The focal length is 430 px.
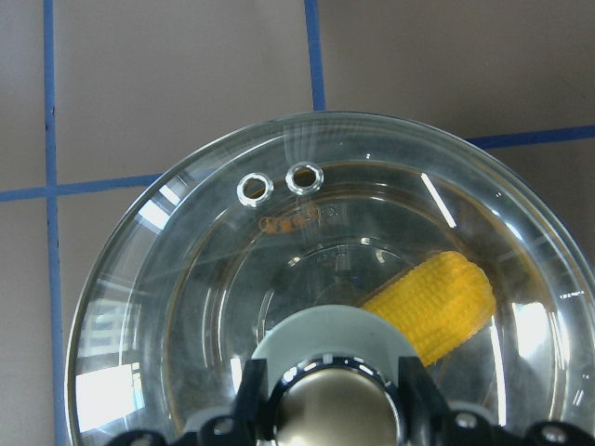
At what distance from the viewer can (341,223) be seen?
267mm

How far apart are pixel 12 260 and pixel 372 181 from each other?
33.4 cm

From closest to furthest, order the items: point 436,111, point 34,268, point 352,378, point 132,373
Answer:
point 352,378, point 132,373, point 436,111, point 34,268

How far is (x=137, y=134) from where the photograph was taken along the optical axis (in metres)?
0.377

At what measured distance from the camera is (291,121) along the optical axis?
232 millimetres

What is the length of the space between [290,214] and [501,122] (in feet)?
0.650

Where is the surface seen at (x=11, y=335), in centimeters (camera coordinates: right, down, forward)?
(-25.7, 10.2, 37.6)

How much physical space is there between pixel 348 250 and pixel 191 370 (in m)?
0.119

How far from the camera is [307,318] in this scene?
0.550 feet

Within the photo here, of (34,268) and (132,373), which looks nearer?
(132,373)

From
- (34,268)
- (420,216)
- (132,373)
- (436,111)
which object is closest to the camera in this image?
(132,373)

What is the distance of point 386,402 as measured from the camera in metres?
0.137

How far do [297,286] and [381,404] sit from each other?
15.5 centimetres

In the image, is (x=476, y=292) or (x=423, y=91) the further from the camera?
(x=423, y=91)

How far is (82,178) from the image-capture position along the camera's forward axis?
380mm

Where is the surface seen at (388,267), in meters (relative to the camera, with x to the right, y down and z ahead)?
(0.056, 0.031, 0.284)

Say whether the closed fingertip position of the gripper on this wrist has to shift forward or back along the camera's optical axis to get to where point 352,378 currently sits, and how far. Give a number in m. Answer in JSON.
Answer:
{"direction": "back", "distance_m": 0.020}

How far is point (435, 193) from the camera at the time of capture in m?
0.239

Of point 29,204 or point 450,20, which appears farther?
point 29,204

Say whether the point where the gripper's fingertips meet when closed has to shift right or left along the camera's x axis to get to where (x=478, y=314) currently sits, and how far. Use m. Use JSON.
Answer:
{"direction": "right", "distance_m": 0.088}

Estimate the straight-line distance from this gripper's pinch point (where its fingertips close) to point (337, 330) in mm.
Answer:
19

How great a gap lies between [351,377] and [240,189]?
0.133 m

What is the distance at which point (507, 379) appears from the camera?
0.242 metres

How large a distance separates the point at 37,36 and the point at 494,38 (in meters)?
0.406

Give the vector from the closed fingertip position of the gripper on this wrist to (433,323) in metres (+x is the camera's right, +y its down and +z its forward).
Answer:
(0.063, -0.001, 0.084)

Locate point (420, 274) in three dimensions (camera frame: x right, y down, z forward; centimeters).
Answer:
(6.8, 3.2, 24.9)

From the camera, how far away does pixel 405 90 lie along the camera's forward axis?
13.84 inches
